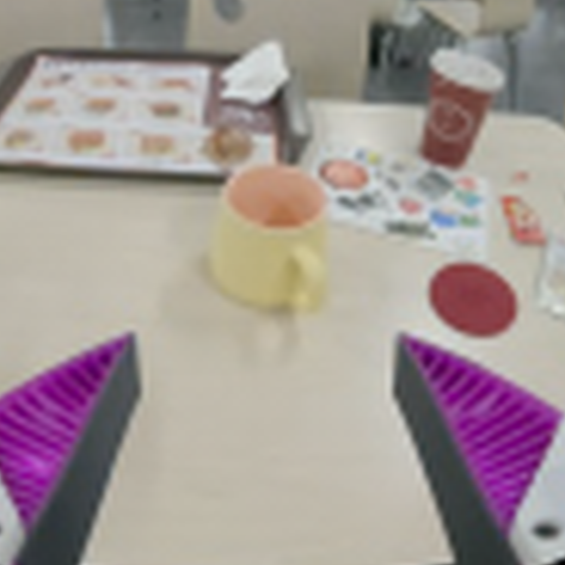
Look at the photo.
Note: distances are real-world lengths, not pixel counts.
* **dist the spot at pixel (193, 175) to the spot at pixel (512, 285):** 0.347 meters
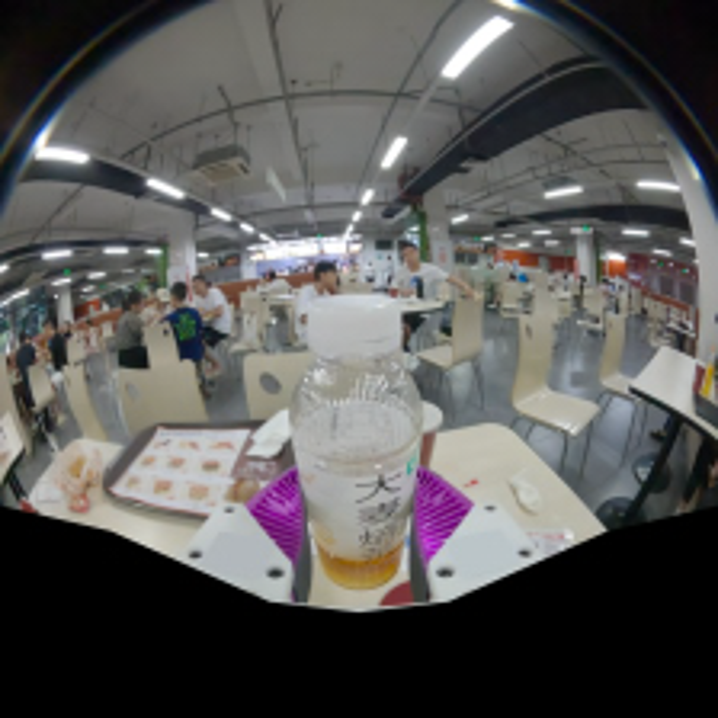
* **dist the spot at pixel (533, 222) to the spot at pixel (488, 495):** 8.743 meters
